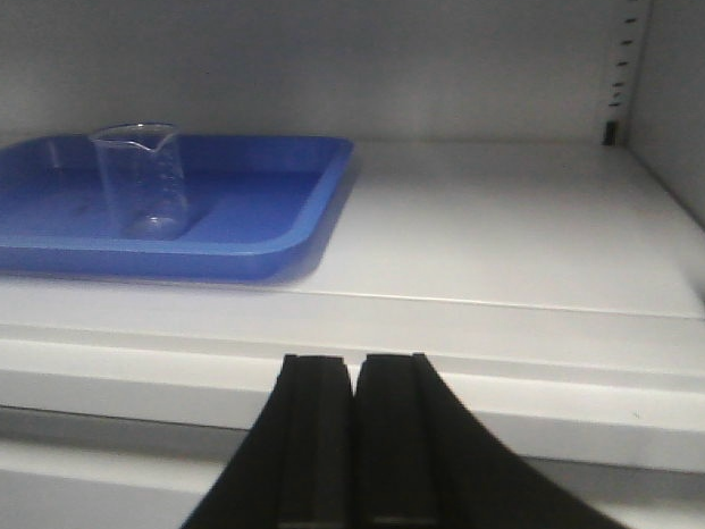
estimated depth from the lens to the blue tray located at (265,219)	17 inches
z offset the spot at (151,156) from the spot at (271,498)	12 inches
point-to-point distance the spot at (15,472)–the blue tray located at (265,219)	9 inches
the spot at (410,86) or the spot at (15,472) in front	the spot at (15,472)
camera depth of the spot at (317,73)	25 inches
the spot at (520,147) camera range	23 inches
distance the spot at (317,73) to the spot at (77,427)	18 inches
